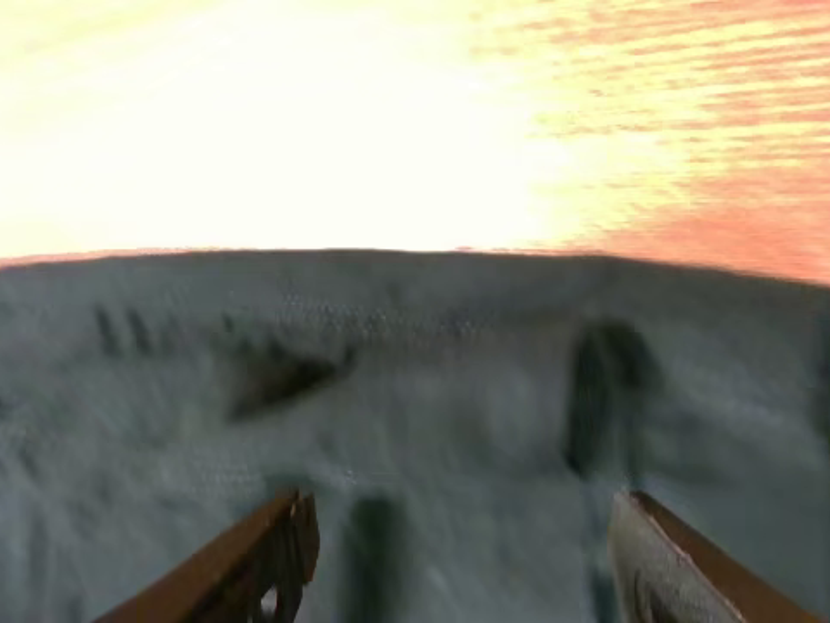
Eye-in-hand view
Q: How far from the tips of my gripper is the black garment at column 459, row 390? Tell me briefly.
A: Close to 8.5 centimeters.
